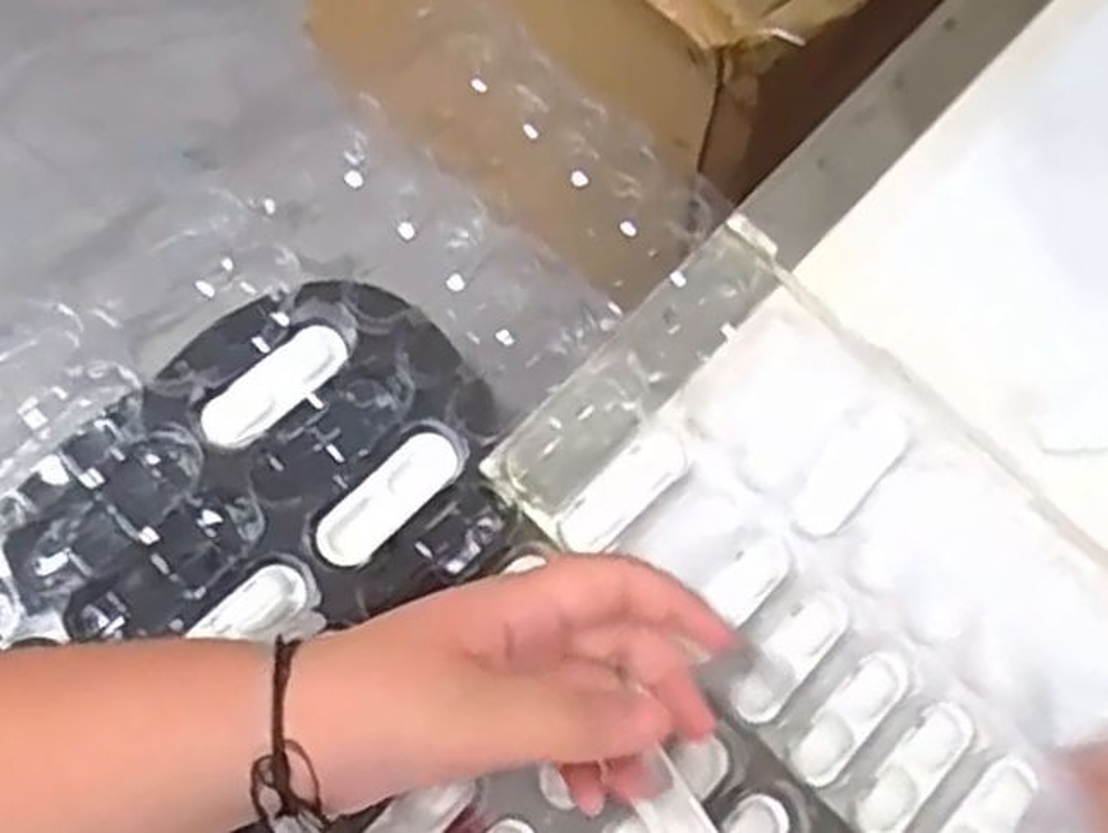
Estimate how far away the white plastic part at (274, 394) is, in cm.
44.6
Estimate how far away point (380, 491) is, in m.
0.440
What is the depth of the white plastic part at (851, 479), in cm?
49.5
